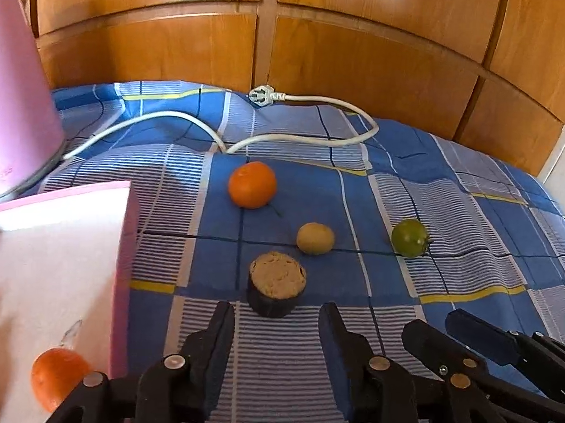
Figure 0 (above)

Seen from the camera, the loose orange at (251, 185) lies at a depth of 22 centimeters.
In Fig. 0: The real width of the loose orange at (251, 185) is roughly 4 centimeters.
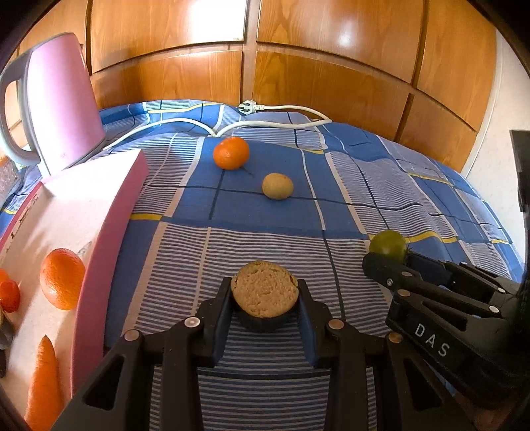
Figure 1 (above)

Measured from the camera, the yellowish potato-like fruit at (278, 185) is 18 centimeters away.
